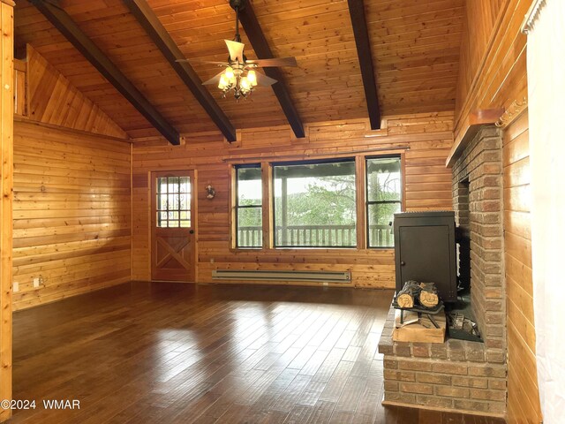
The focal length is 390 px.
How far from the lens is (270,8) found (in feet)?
15.8

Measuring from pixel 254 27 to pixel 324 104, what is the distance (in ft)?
6.17

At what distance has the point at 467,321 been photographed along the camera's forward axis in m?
2.93

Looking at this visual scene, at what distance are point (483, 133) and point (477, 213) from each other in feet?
1.84

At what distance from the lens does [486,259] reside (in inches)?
97.1

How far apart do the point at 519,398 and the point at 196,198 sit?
20.6 feet

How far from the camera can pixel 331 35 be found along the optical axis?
5109 mm

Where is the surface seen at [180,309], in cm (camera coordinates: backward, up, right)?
(-531, -131, -137)

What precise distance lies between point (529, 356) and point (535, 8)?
5.02 ft

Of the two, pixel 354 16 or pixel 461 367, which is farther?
pixel 354 16

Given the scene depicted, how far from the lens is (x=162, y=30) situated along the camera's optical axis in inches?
205

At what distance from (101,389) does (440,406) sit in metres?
2.37

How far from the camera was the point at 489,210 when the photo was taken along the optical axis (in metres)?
2.46

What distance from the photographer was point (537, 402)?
1777 mm

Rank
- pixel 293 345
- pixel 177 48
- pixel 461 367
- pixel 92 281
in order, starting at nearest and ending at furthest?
pixel 461 367 < pixel 293 345 < pixel 177 48 < pixel 92 281

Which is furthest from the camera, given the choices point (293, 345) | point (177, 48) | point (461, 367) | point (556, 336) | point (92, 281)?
point (92, 281)

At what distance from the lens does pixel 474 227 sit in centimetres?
290

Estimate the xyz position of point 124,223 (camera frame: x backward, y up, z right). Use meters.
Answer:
(-7.68, -0.22, -3.07)

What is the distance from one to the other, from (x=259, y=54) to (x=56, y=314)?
172 inches

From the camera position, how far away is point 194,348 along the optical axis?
372 cm

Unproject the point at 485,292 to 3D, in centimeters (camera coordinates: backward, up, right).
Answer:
(-247, -51, 128)

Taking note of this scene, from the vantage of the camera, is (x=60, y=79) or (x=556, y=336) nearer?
(x=556, y=336)

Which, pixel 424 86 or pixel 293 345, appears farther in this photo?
pixel 424 86
